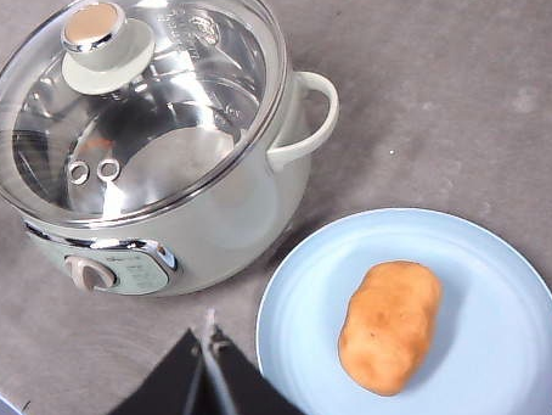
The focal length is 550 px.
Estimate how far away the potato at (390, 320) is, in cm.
36.8
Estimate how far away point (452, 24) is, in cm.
52.2
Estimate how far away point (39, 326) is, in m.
0.49
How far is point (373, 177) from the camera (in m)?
0.47
